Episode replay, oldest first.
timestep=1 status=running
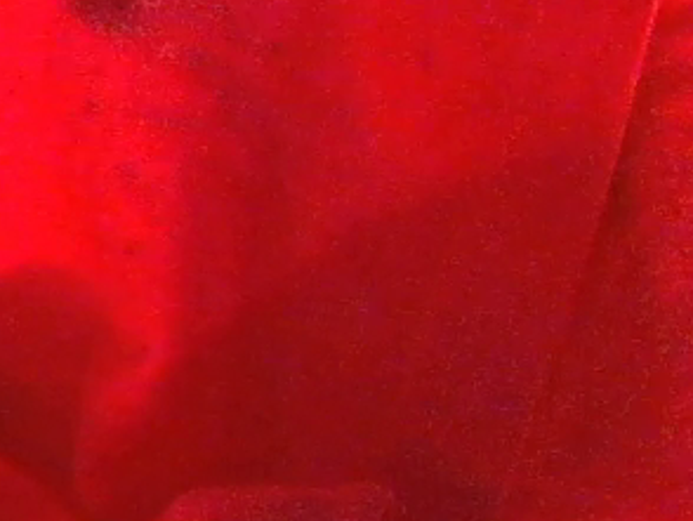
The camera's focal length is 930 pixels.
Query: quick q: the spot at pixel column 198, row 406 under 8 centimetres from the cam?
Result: No
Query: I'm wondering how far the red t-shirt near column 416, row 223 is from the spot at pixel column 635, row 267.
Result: 3.2 centimetres
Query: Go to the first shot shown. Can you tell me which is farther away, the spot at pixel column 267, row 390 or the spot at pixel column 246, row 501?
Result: The spot at pixel column 267, row 390
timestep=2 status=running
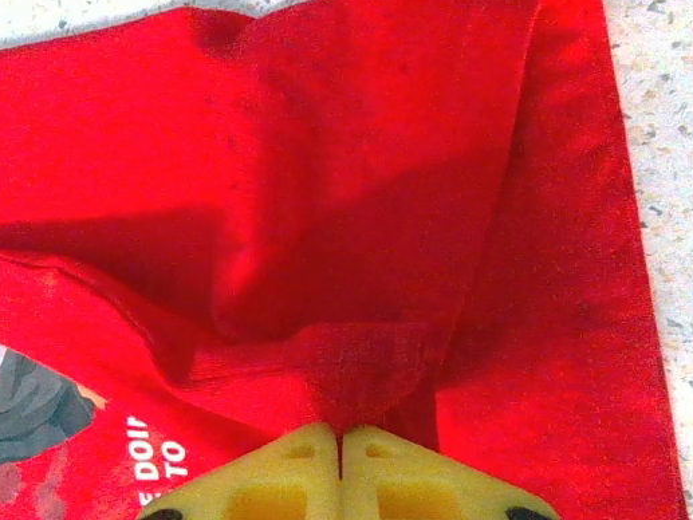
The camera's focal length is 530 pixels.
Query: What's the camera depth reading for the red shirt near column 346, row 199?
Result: 14.1 centimetres
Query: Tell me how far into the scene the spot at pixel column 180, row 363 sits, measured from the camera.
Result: 14.6 centimetres
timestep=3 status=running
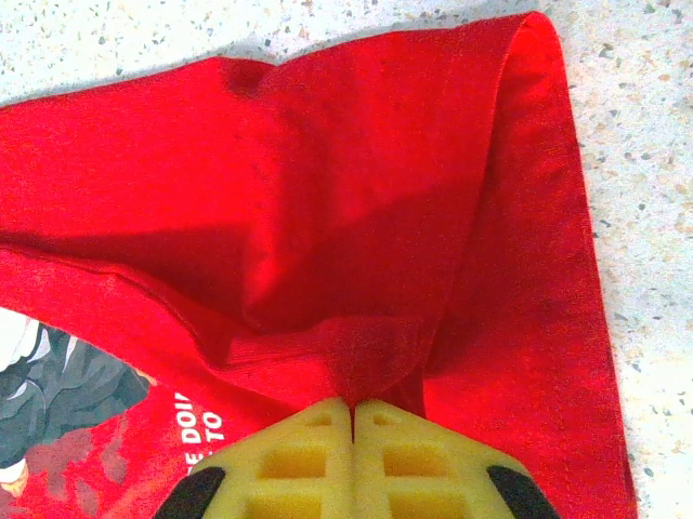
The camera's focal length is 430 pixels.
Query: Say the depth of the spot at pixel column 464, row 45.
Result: 11.5 centimetres
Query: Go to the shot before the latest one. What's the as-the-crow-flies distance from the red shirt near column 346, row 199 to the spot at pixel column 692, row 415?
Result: 9.6 centimetres
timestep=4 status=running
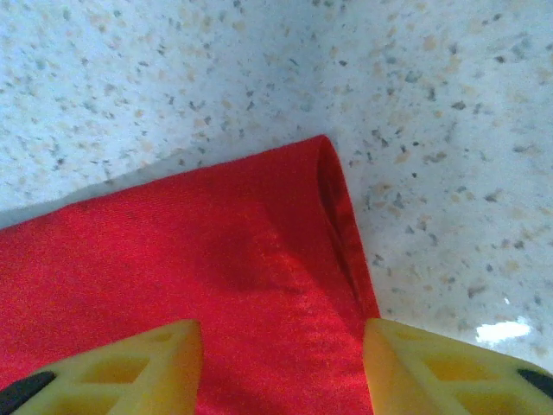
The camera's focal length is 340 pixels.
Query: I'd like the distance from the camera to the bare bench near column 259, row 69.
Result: 9.3 centimetres
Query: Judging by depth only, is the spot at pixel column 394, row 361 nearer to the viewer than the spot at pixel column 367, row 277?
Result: Yes
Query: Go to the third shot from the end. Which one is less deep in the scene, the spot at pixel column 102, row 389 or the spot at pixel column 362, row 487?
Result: The spot at pixel column 362, row 487
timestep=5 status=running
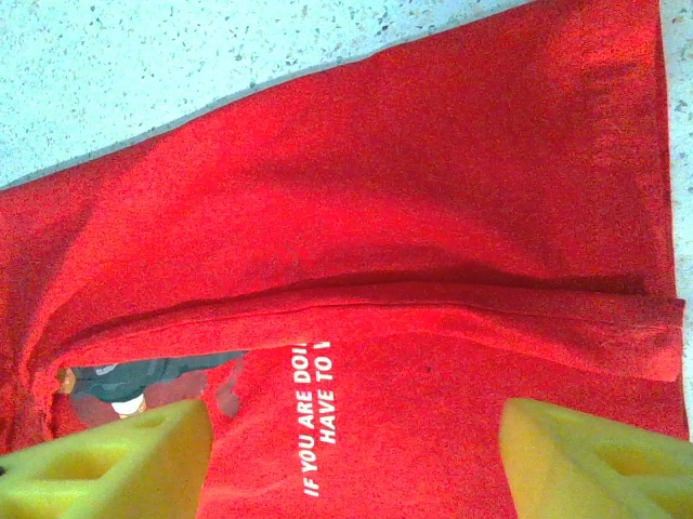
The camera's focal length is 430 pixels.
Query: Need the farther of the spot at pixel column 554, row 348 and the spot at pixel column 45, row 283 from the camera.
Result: The spot at pixel column 45, row 283
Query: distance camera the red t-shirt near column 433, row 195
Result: 17.6 centimetres
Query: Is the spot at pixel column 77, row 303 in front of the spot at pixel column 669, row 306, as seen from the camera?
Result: No
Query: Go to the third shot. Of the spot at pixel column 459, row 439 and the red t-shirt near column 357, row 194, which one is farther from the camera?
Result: The red t-shirt near column 357, row 194
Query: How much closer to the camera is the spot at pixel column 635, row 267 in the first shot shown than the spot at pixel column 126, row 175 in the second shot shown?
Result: 2.8 centimetres
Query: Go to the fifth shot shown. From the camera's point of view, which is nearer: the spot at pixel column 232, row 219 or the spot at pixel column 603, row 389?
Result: The spot at pixel column 603, row 389
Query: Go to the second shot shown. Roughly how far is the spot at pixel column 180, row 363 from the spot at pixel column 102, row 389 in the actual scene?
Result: 3.8 centimetres
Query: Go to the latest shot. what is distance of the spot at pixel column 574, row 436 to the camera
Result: 7.2 centimetres
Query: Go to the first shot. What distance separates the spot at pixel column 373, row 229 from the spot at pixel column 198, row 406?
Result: 3.9 centimetres
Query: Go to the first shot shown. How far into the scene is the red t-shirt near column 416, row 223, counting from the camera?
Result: 14.3 centimetres
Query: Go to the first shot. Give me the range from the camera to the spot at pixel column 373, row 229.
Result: 14.5 centimetres
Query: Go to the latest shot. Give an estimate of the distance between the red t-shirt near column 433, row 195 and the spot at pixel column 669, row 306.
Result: 9.0 centimetres
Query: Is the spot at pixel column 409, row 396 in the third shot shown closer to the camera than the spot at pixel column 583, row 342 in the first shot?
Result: Yes
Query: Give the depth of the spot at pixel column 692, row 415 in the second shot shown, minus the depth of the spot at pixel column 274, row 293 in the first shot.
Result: -2.9 centimetres
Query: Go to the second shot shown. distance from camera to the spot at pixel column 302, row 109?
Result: 14.2 centimetres
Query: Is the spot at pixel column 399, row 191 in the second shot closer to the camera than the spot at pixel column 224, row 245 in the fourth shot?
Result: No
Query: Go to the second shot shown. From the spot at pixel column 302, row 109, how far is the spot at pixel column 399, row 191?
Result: 3.5 centimetres
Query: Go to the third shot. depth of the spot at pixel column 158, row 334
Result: 14.8 centimetres
